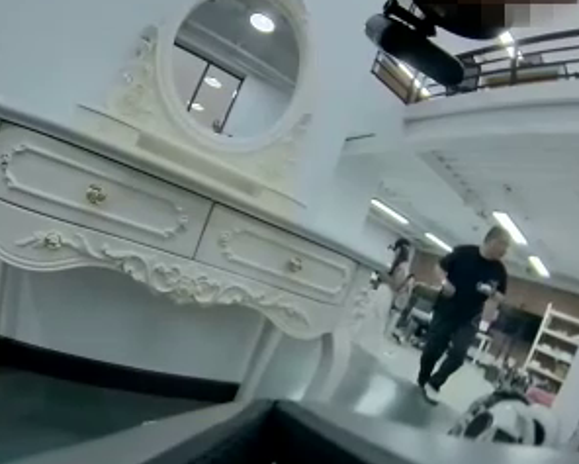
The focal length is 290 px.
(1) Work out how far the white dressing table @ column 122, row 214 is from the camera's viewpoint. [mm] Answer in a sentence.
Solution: The white dressing table @ column 122, row 214 appears at a camera distance of 459 mm.
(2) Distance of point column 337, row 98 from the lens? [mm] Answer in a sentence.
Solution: The picture puts point column 337, row 98 at a depth of 1107 mm.
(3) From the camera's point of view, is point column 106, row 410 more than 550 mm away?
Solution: Yes
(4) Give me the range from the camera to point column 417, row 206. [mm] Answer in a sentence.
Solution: Point column 417, row 206 is at a depth of 5595 mm.
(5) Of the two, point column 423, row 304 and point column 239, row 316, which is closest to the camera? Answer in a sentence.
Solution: Of point column 423, row 304 and point column 239, row 316, the shallower in depth is point column 239, row 316.
